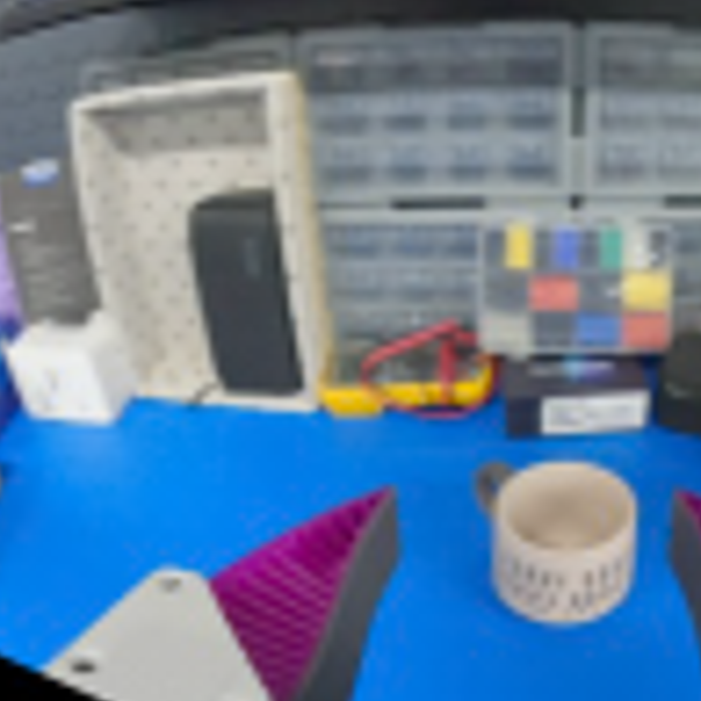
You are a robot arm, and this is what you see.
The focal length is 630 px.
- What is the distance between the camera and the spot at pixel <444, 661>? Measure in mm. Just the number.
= 402
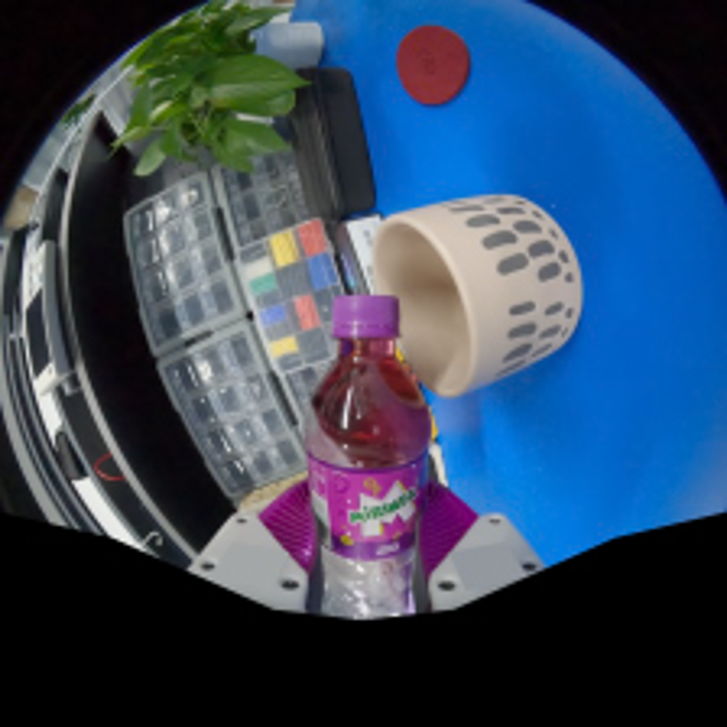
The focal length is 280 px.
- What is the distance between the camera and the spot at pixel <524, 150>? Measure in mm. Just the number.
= 107
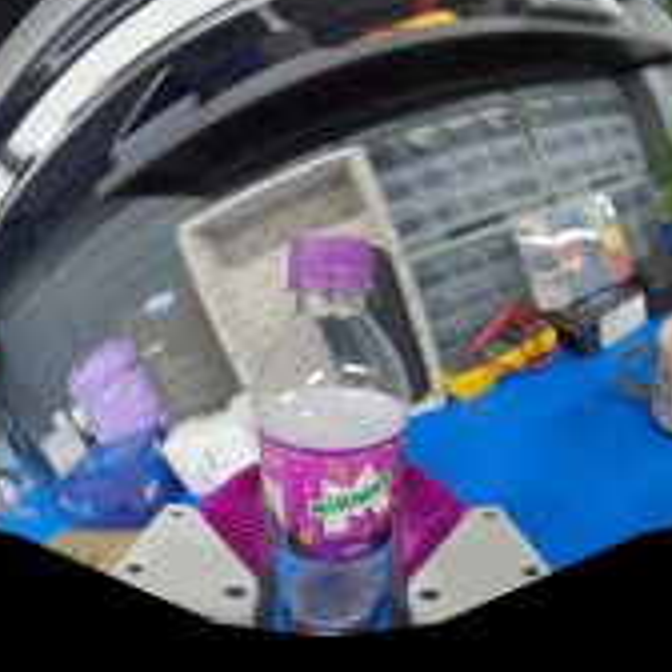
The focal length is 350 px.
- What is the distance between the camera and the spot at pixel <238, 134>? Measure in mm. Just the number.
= 410
